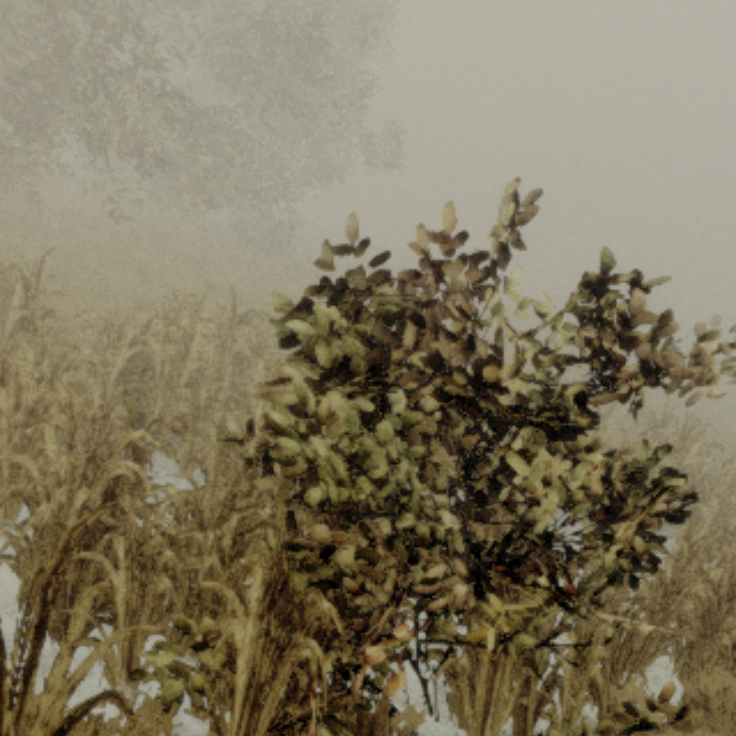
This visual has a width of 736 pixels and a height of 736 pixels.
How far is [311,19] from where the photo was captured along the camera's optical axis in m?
19.7

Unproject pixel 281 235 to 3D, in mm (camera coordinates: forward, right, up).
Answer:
(28902, -2784, 4470)

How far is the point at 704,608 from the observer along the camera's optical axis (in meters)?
6.41

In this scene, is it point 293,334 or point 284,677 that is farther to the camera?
point 293,334

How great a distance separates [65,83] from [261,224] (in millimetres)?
11645

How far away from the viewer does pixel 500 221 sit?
15.7ft

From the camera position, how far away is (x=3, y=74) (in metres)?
18.2

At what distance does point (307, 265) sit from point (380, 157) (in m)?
5.11

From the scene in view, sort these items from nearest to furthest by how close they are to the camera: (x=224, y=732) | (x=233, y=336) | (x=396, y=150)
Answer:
(x=224, y=732) → (x=233, y=336) → (x=396, y=150)

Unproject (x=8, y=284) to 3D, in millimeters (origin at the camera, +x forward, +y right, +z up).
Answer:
(10181, -4227, 872)

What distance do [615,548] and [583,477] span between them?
0.55 m

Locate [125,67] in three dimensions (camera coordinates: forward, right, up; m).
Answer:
(18.32, -4.87, 6.10)

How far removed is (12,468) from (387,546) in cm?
412

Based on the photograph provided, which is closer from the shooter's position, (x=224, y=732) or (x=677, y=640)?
(x=224, y=732)

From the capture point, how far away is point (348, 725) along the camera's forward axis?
464 cm

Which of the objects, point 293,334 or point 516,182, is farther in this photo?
point 293,334

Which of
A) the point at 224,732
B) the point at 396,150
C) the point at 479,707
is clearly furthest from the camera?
the point at 396,150

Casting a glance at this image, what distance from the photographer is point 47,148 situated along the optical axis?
1932 centimetres

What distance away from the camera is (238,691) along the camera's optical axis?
12.3ft

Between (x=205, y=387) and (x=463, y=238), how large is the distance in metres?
5.78

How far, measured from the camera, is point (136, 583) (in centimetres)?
515

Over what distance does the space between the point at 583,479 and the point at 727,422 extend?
26815mm

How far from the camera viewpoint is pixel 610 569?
3637 mm
